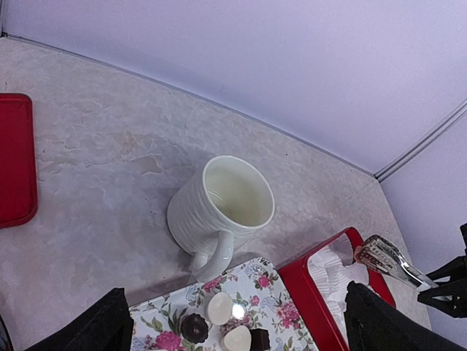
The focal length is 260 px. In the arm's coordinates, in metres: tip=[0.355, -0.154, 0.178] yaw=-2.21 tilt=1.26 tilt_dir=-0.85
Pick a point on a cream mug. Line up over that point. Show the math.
Cream mug: pixel (213, 222)
Where the gripper would land: (139, 334)
Error right in the image ~ 0.037 m
Error up in the image ~ 0.104 m
Image right, in the arm's axes = (cos(yaw), sin(yaw)) = (cos(-2.21), sin(-2.21)) = (-0.597, -0.803)
Image up, in the arm's axes = (-sin(yaw), cos(yaw)) = (0.803, -0.597)
Move = error right * image right + error up * image up = 0.037 * (-0.597, -0.803) + 0.104 * (0.803, -0.597) = (0.061, -0.092) m
Goal = tip + move = (0.355, -0.154) + (0.061, -0.092) = (0.416, -0.246) m
Distance to move = sqrt(0.061**2 + (-0.092)**2) = 0.110 m
Lined up before moving (within 0.02 m)? 0.110 >= 0.02, so no
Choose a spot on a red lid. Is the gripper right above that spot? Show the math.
Red lid: pixel (18, 186)
Where the gripper would land: (139, 334)
Error right in the image ~ -0.161 m
Error up in the image ~ 0.106 m
Image right, in the arm's axes = (cos(yaw), sin(yaw)) = (cos(-2.21), sin(-2.21)) = (-0.597, -0.803)
Image up, in the arm's axes = (-sin(yaw), cos(yaw)) = (0.803, -0.597)
Move = error right * image right + error up * image up = -0.161 * (-0.597, -0.803) + 0.106 * (0.803, -0.597) = (0.181, 0.066) m
Goal = tip + move = (0.355, -0.154) + (0.181, 0.066) = (0.536, -0.088) m
Distance to move = sqrt(0.181**2 + 0.066**2) = 0.193 m
Lined up (within 0.02 m)? 0.193 >= 0.02, so no
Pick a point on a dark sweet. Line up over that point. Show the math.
Dark sweet: pixel (193, 328)
Where the gripper would land: (139, 334)
Error right in the image ~ 0.047 m
Error up in the image ~ 0.012 m
Image right, in the arm's axes = (cos(yaw), sin(yaw)) = (cos(-2.21), sin(-2.21)) = (-0.597, -0.803)
Image up, in the arm's axes = (-sin(yaw), cos(yaw)) = (0.803, -0.597)
Move = error right * image right + error up * image up = 0.047 * (-0.597, -0.803) + 0.012 * (0.803, -0.597) = (-0.018, -0.045) m
Goal = tip + move = (0.355, -0.154) + (-0.018, -0.045) = (0.337, -0.199) m
Distance to move = sqrt((-0.018)**2 + (-0.045)**2) = 0.048 m
Lined up before moving (within 0.02 m)? 0.048 >= 0.02, so no
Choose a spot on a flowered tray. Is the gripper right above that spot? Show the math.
Flowered tray: pixel (263, 305)
Where the gripper would land: (139, 334)
Error right in the image ~ 0.148 m
Error up in the image ~ 0.053 m
Image right, in the arm's axes = (cos(yaw), sin(yaw)) = (cos(-2.21), sin(-2.21)) = (-0.597, -0.803)
Image up, in the arm's axes = (-sin(yaw), cos(yaw)) = (0.803, -0.597)
Move = error right * image right + error up * image up = 0.148 * (-0.597, -0.803) + 0.053 * (0.803, -0.597) = (-0.046, -0.150) m
Goal = tip + move = (0.355, -0.154) + (-0.046, -0.150) = (0.309, -0.304) m
Distance to move = sqrt((-0.046)**2 + (-0.150)**2) = 0.157 m
Lined up (within 0.02 m)? 0.157 >= 0.02, so no
